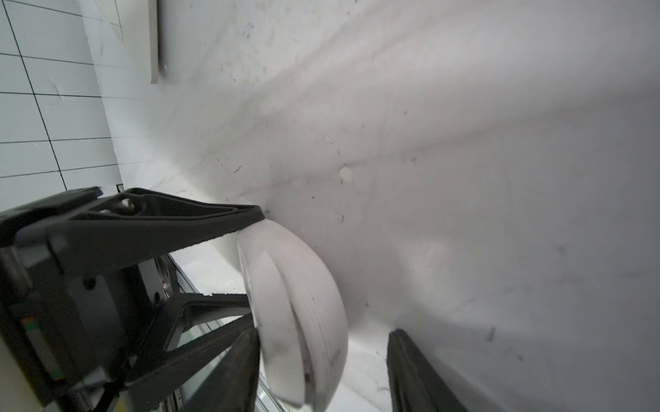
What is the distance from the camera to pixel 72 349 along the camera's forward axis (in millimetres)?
87

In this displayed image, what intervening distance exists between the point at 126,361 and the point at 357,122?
144mm

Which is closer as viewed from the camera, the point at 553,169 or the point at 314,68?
the point at 553,169

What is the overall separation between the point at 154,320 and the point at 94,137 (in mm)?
643

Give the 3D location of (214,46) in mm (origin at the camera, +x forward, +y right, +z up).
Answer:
(141, -69, 89)

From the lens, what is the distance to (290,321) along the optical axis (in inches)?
3.19

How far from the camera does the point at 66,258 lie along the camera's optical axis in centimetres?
8.0

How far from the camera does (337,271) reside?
4.46 inches

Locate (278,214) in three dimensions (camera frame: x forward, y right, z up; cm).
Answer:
(13.4, -2.9, -0.4)

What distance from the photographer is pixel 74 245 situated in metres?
0.08

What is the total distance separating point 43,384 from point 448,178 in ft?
0.52

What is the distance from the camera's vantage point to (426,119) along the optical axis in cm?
7.2

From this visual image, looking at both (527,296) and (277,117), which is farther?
(277,117)

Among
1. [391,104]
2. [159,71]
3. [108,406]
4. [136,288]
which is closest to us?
[391,104]

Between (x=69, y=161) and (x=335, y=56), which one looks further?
(x=69, y=161)

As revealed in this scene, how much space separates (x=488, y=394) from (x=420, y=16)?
10.9 centimetres

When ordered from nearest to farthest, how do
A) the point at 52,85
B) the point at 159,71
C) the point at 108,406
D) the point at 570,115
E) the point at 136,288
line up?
the point at 570,115 < the point at 108,406 < the point at 136,288 < the point at 159,71 < the point at 52,85

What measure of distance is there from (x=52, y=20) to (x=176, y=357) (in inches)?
28.10

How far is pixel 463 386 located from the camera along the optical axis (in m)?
0.08

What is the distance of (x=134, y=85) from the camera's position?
28.8cm

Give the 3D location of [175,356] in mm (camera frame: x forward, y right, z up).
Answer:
(111, -73, -66)

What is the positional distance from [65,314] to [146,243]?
3.2cm

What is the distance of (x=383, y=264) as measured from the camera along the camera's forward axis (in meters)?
0.10
